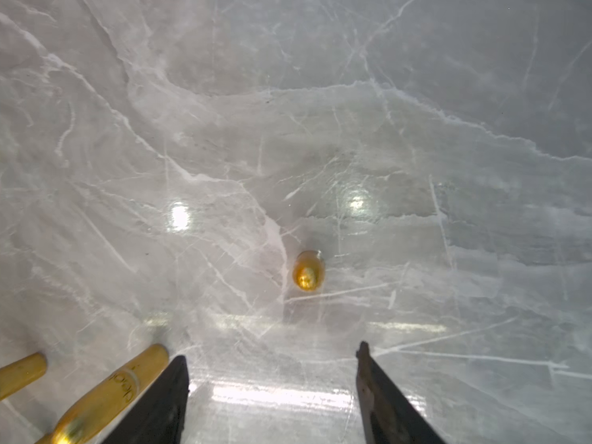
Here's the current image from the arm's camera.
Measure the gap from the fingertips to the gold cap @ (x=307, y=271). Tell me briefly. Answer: The gap from the gripper tips to the gold cap @ (x=307, y=271) is around 5.0cm.
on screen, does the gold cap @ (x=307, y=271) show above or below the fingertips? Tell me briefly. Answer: In the photo, the gold cap @ (x=307, y=271) is above the fingertips.
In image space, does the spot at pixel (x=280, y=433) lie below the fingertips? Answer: Yes.
